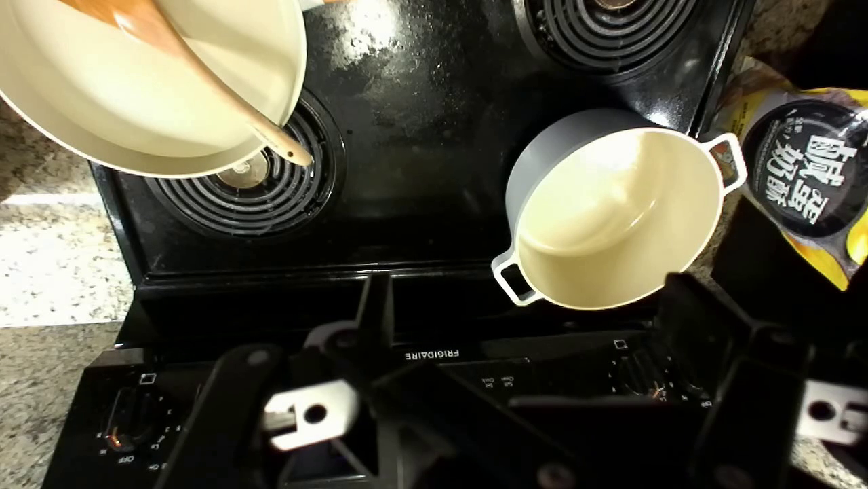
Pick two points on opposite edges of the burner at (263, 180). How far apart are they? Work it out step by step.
Actual size ≈ 21.9 cm
Edge pixels: (188, 223), (340, 138)
Size in the image = √((340 - 188)² + (223 - 138)²) = 174 px
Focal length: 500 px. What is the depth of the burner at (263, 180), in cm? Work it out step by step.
Depth = focal length × actual size / size in the image = 500 × 21.9 / 174 = 62.9 cm
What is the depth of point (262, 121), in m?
0.49
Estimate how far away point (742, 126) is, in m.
0.64
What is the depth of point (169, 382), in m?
0.52
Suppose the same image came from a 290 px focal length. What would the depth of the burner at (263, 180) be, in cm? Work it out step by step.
Depth = focal length × actual size / size in the image = 290 × 21.9 / 174 = 36.5 cm
